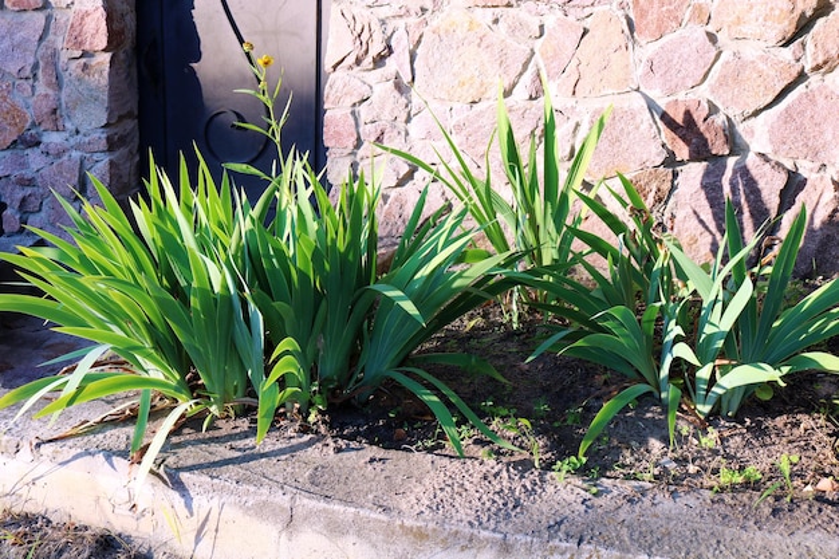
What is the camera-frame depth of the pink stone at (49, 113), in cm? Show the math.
Edge pixels: (46, 91), (46, 130)
Physical span across the view ≈ 16.4 cm
Apparent span = 130 - 91 = 39 px
Focal length ≈ 850 px
Distance from the camera = focal length · physical span / apparent span = 850 · 16.4 / 39 = 357.4 cm
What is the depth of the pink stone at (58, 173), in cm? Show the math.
Edge pixels: (39, 173), (82, 173)
Physical span across the view ≈ 18.7 cm
Apparent span = 82 - 39 = 43 px
Distance from the camera = focal length · physical span / apparent span = 850 · 18.7 / 43 = 369.7 cm
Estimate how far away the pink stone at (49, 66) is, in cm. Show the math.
Edge pixels: (47, 41), (47, 89)
Physical span across the view ≈ 19.6 cm
Apparent span = 89 - 41 = 48 px
Distance from the camera = focal length · physical span / apparent span = 850 · 19.6 / 48 = 347.1 cm
